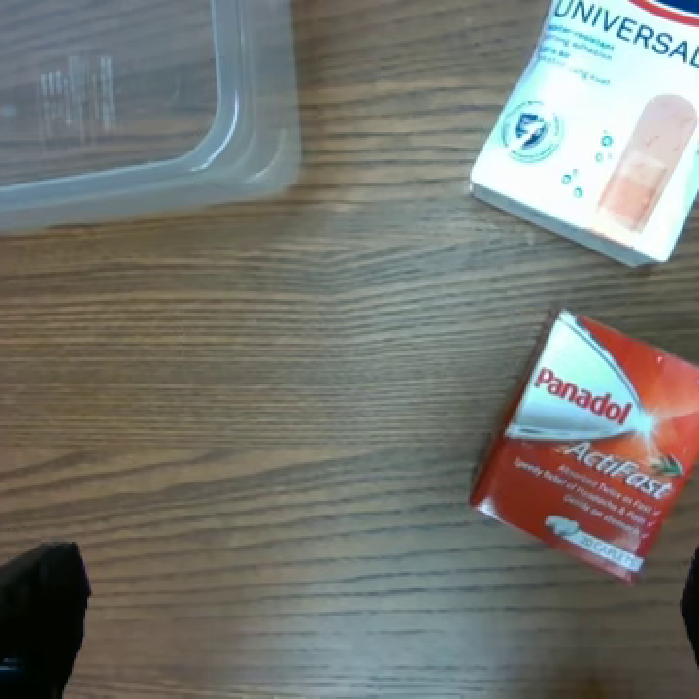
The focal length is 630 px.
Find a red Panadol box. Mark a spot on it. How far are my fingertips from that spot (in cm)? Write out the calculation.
Where the fingertips would meet: pixel (375, 578), depth ≈ 9.5 cm
Red Panadol box: pixel (600, 443), depth ≈ 23.9 cm
Ahead = object depth − fingertip depth = 23.9 − 9.5 = 14.4 cm
Right of the fingertips ≈ 8.6 cm
Down from the fingertips ≈ 0.2 cm
Total distance = √(ahead² + right² + down²) = √(14.4² + 8.6² + 0.2²) = 16.8 cm
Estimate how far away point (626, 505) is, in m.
0.239
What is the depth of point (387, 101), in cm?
27.6
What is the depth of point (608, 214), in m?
0.225
